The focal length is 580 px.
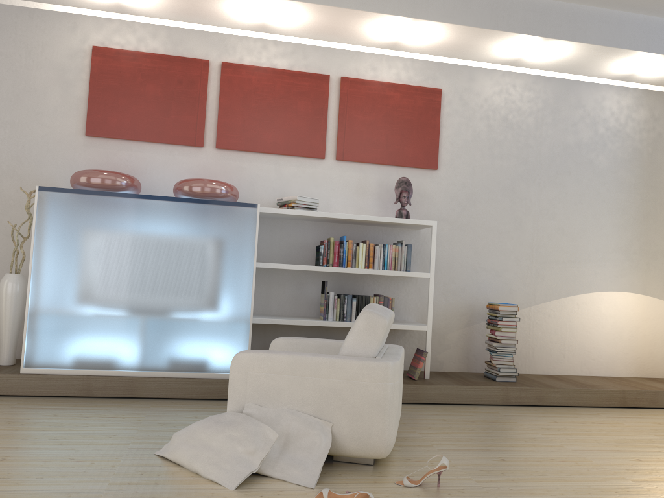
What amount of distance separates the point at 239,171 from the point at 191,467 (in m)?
3.00

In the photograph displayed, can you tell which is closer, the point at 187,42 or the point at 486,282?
the point at 187,42

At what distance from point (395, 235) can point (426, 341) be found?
42.1 inches

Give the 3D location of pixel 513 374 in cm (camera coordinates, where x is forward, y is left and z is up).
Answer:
(514, -162, -112)

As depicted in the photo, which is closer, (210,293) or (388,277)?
(210,293)

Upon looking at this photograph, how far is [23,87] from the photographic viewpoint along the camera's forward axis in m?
4.94

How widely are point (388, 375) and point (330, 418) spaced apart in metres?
0.38

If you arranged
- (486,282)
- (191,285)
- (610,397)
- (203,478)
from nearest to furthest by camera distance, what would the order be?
(203,478)
(191,285)
(610,397)
(486,282)

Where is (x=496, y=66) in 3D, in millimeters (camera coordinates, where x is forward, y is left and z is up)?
(5766, -1648, 1830)

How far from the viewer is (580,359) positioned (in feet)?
19.1

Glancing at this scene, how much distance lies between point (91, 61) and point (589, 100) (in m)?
4.85

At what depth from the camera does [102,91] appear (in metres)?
5.03

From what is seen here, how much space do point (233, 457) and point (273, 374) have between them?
486 mm

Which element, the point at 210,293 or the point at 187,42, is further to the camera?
the point at 187,42

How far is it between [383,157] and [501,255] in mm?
1529

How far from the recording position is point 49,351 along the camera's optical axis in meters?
4.28

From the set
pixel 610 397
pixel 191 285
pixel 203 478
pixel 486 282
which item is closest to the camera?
pixel 203 478

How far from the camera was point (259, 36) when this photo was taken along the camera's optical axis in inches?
210

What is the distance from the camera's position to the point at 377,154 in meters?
5.47

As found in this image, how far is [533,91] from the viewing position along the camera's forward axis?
5.83 metres

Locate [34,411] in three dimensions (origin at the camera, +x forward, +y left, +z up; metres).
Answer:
(3.82, 1.98, -1.08)

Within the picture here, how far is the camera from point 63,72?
5008 mm

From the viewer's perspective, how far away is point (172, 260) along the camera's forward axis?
14.6ft
